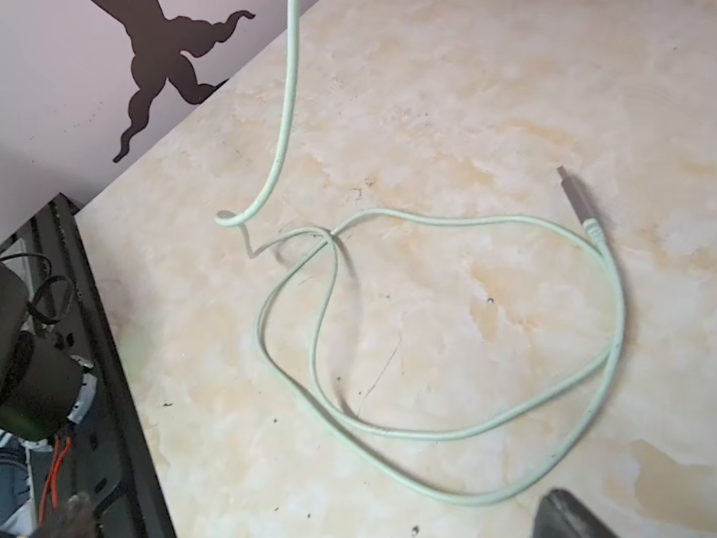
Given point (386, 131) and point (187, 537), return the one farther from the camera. point (386, 131)
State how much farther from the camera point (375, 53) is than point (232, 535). ~19.8 centimetres
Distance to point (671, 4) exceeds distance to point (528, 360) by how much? ~9.3 centimetres
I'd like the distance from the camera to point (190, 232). ~47.0 centimetres
